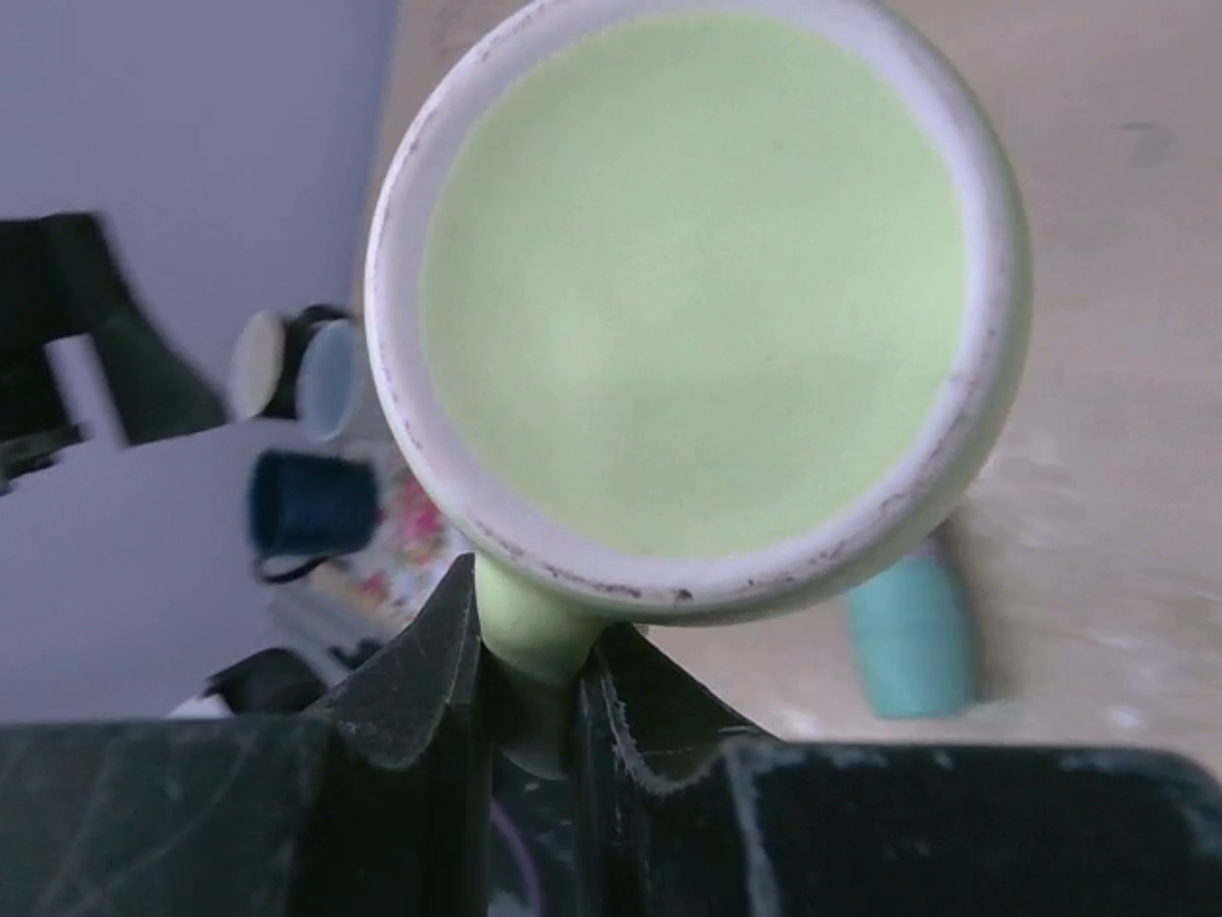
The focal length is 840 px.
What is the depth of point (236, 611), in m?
0.834
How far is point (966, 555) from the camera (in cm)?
34.8
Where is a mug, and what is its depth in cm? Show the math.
Pixel: (311, 493)
Edge pixels: (249, 518), (377, 518)
Apparent span = 377 - 249 = 128 px
Actual span ≈ 10.7 cm
Depth = focal length · actual span / apparent span = 840 · 10.7 / 128 = 70.2 cm
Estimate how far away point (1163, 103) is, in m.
0.309
